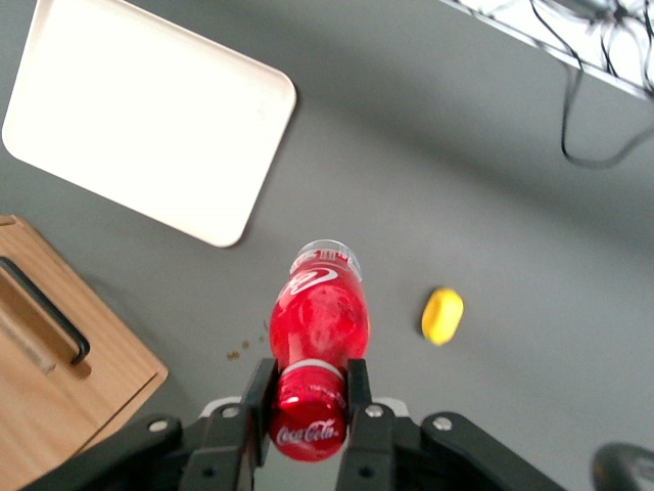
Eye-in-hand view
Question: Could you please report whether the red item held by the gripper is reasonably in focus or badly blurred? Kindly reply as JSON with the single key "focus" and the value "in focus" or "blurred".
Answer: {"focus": "in focus"}

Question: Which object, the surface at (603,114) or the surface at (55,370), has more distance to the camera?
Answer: The surface at (603,114).

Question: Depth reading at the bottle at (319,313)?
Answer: About 6.8 inches.

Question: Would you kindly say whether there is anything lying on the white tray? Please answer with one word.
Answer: No

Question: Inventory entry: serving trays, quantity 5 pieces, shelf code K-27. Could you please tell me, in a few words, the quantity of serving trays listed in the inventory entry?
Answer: 5 pieces

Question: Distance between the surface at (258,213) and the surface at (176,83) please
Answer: About 8.6 inches.

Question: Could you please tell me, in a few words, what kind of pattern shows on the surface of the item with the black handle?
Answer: Wood grain

